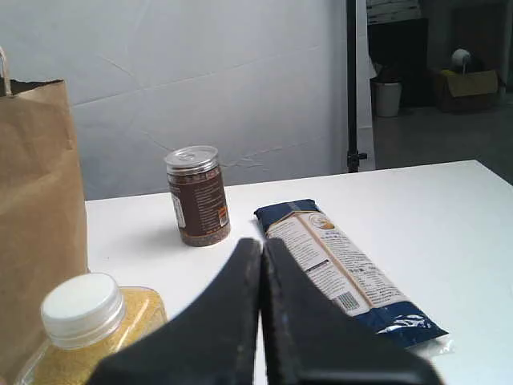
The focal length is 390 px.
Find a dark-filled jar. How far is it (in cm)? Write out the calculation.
Pixel: (195, 178)
Edges: (189, 147), (206, 244)
Apparent size = √((206 − 189)² + (244 − 147)²) = 98 px
True size ≈ 13.6 cm
Distance = focal length × true size / apparent size = 390 × 13.6 / 98 = 54.1 cm
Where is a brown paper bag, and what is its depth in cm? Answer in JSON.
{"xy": [42, 192], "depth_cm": 33.1}
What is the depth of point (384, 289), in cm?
38.5
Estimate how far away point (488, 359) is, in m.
0.331
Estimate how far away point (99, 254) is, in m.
0.554
